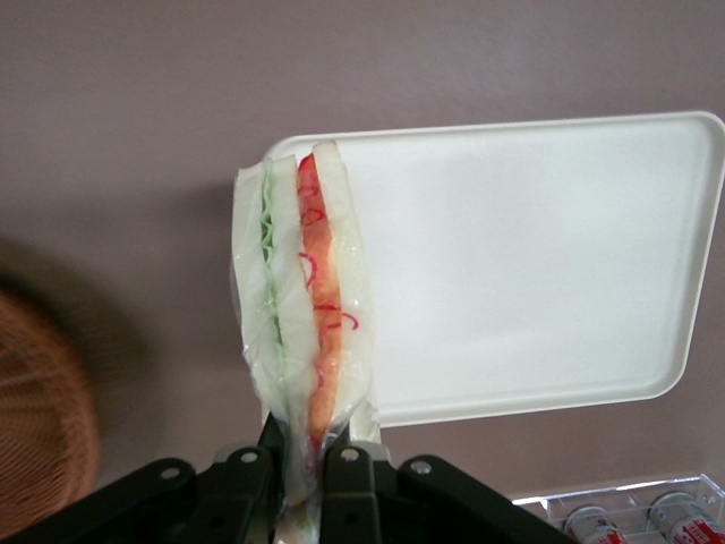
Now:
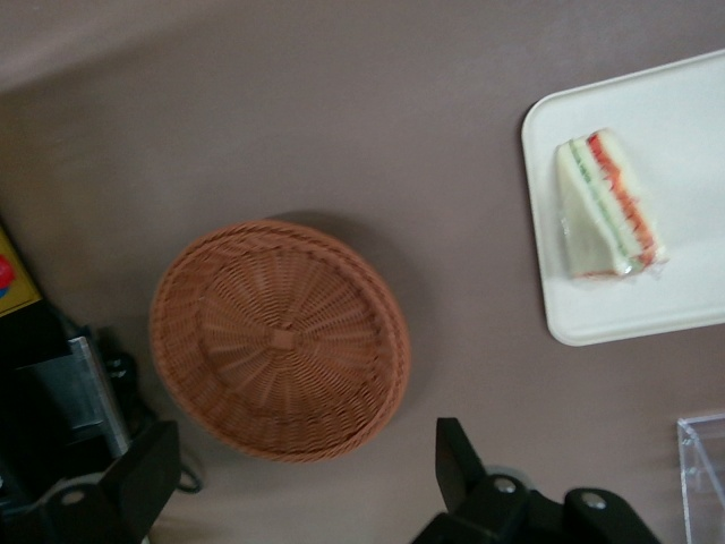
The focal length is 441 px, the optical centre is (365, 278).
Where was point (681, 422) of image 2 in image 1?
hidden
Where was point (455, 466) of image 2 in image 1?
on the gripper
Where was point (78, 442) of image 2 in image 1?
out of view
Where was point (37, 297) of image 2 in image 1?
out of view
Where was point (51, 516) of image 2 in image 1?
on the gripper
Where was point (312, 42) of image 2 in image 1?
out of view
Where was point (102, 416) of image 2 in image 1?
out of view
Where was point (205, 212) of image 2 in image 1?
out of view
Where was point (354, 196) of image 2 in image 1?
[44, 225]
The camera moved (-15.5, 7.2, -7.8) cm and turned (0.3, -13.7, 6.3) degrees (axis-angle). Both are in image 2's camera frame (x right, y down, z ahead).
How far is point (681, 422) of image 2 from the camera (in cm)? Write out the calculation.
In image 1: hidden, so can't triangulate
Depth by eye: about 50.8 cm
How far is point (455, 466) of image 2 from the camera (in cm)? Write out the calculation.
In image 1: it moves with the camera, so can't triangulate
Depth by eye: about 11.9 cm
